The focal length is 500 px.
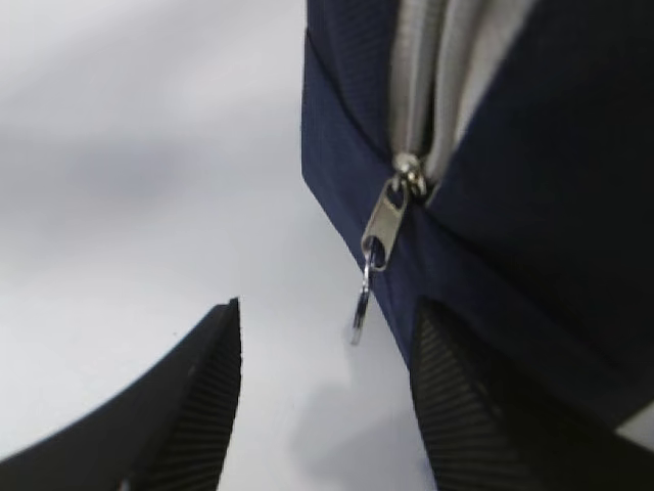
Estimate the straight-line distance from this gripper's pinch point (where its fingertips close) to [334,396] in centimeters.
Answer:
6.0

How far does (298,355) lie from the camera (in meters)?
0.179

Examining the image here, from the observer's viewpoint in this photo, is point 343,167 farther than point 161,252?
No

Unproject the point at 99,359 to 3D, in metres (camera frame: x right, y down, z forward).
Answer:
(-0.083, 0.048, 0.182)

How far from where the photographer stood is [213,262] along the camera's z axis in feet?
0.658

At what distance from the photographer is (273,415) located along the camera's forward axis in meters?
0.169

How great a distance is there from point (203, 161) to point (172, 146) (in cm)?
1.8

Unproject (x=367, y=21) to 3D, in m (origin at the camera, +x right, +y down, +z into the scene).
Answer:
(0.007, -0.036, 0.089)

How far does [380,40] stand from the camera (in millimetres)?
88

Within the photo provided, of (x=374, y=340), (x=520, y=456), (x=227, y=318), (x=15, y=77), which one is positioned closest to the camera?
(x=520, y=456)

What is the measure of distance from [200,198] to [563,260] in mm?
164

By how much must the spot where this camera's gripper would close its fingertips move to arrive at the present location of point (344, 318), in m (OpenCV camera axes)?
(0.007, 0.008, 0.064)

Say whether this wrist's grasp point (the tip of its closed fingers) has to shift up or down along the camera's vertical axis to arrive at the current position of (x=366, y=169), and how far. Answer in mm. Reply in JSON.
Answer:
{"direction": "up", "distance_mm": 39}

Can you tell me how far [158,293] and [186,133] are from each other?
0.079m

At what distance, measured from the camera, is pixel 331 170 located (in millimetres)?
146

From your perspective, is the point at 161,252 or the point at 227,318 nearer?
the point at 227,318

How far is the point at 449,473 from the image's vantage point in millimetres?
94

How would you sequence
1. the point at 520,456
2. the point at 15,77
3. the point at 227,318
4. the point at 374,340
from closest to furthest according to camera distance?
the point at 520,456, the point at 227,318, the point at 374,340, the point at 15,77

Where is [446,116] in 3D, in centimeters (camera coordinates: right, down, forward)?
(2.0, -1.9, 8.6)

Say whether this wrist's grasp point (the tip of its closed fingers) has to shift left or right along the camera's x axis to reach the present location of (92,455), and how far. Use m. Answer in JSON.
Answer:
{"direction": "left", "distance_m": 0.028}

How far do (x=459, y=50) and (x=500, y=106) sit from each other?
0.011 metres

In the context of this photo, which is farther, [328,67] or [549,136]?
[328,67]

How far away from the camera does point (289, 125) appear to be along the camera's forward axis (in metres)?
0.234

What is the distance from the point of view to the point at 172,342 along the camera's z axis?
18.5cm

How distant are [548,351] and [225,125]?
182mm

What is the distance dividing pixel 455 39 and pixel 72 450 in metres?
0.077

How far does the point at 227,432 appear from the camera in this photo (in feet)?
0.349
